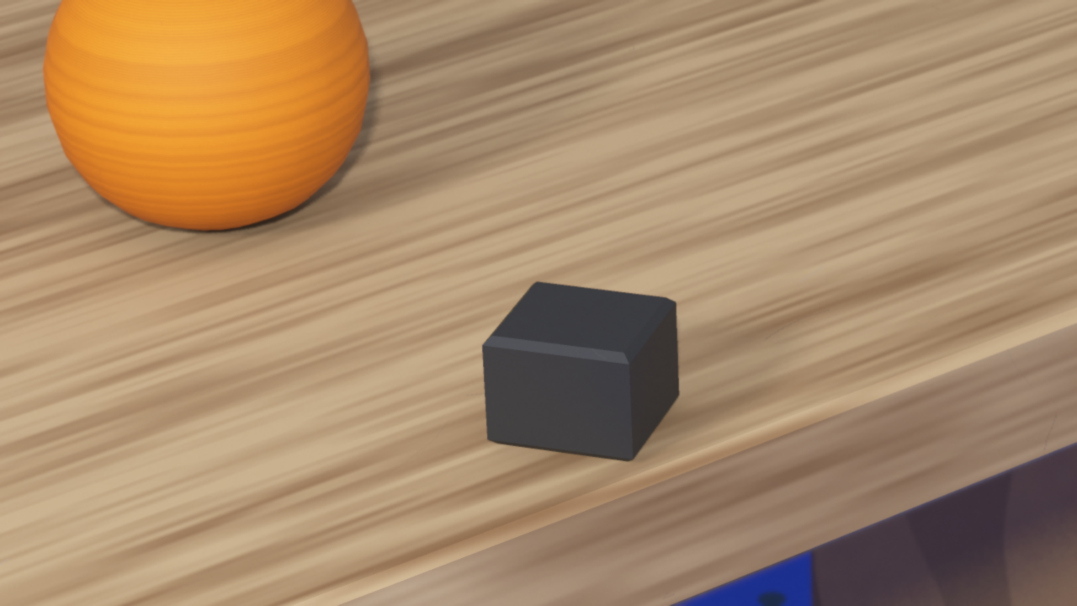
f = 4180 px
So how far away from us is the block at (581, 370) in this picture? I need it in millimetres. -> 747
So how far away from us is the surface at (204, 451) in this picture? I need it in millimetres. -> 765
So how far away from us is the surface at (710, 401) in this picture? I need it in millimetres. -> 774
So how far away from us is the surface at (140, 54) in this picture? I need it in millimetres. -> 815
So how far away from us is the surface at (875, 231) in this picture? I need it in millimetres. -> 836
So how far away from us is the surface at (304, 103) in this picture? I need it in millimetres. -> 822
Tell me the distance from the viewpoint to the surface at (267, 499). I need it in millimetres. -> 747
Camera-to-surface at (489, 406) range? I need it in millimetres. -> 758
